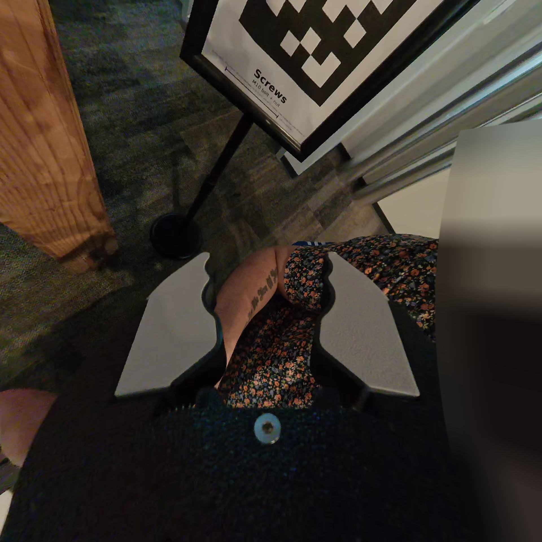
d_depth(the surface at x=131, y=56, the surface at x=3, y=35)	39 inches
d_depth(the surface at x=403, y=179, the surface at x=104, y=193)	23 inches
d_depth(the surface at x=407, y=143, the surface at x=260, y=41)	45 inches
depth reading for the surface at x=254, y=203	57 inches
